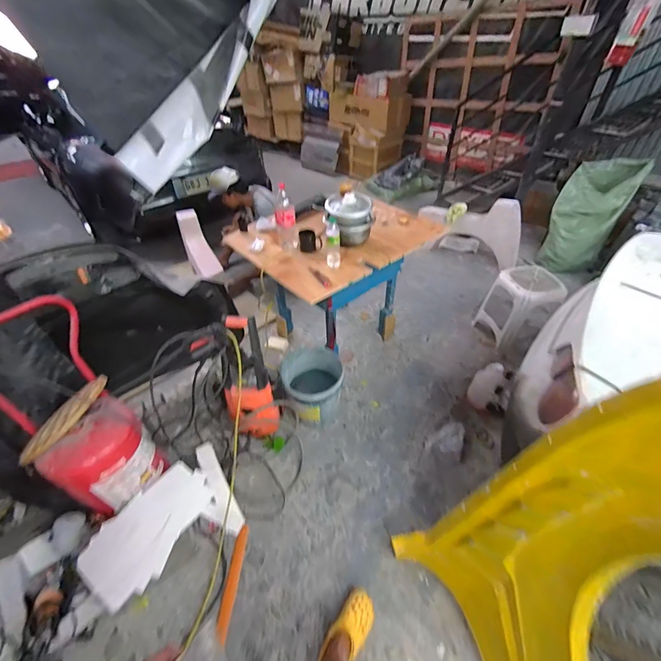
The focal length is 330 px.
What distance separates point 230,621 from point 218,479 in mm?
479

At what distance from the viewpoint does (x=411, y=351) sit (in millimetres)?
2129

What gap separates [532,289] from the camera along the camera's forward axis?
184.3 centimetres

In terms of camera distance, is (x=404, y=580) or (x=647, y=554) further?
(x=404, y=580)

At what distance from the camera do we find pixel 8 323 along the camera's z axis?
1041 mm

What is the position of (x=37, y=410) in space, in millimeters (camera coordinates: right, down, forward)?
(-1071, 293, 1208)

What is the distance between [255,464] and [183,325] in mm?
800

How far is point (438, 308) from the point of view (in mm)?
2441

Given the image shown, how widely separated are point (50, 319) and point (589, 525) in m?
1.629

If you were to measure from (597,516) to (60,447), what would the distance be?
1464 millimetres

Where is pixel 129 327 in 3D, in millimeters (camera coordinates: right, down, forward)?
(-910, -12, 1495)

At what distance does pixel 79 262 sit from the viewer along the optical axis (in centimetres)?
117.2

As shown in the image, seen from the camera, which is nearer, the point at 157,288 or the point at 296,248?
the point at 157,288

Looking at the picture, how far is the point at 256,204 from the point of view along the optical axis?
96.66 inches

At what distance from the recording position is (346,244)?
1.616m

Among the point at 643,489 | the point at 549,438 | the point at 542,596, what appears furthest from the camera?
the point at 542,596

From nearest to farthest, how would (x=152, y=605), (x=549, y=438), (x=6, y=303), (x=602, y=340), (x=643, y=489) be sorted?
(x=643, y=489)
(x=549, y=438)
(x=602, y=340)
(x=6, y=303)
(x=152, y=605)

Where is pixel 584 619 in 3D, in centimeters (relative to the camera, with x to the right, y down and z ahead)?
(58.2, 66.2, 75.9)

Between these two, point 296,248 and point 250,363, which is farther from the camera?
point 296,248

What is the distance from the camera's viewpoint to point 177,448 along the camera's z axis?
1.556 metres

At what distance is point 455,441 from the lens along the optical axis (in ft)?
5.379

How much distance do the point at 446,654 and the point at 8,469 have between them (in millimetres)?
1656

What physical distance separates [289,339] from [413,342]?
0.827 metres
